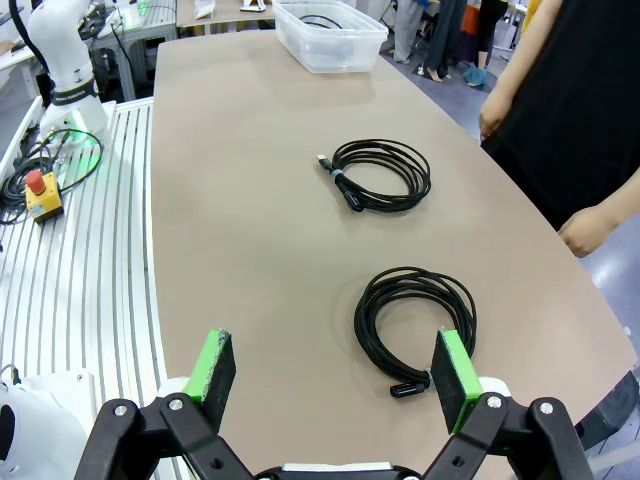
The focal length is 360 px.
the spot at (110, 67) depth from viewpoint = 2.114 metres
the spot at (195, 309) range from camera = 0.373 metres
the spot at (386, 424) distance to camera = 0.316 metres
distance from camera to the spot at (194, 401) = 0.094 metres
extra depth of the spot at (219, 152) over the spot at (501, 319) = 0.146 metres
depth reading for the spot at (271, 326) = 0.372 metres
